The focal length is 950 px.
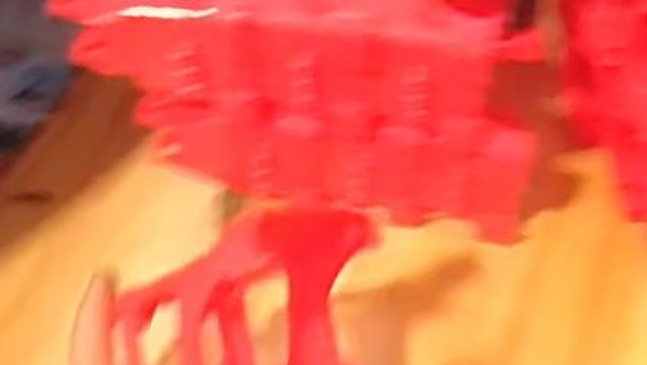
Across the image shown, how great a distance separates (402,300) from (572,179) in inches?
4.51

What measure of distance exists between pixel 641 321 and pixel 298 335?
0.172 metres

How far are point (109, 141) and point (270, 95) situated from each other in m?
0.148

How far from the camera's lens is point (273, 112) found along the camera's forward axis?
1.405 ft

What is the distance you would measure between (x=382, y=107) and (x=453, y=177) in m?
0.056

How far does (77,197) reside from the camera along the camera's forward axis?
0.515 meters

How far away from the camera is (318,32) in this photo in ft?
1.240

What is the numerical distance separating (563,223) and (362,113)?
0.439ft

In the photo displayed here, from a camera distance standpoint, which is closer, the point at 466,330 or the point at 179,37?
the point at 179,37

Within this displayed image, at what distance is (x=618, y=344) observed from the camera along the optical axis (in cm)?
44.8

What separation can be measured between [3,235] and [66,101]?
87 millimetres

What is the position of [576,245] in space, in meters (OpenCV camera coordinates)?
(0.126, 0.031, 0.477)

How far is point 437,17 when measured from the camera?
1.246 feet

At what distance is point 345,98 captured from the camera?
41.1 centimetres

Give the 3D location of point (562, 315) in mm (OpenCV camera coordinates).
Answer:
(114, 63, 460)

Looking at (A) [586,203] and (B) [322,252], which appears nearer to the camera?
(B) [322,252]

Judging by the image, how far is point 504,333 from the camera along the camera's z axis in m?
0.458

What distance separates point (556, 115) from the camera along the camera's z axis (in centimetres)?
51.1

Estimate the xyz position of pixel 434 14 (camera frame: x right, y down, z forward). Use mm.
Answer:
(45, -68, 382)

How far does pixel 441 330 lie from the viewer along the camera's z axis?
1.504ft
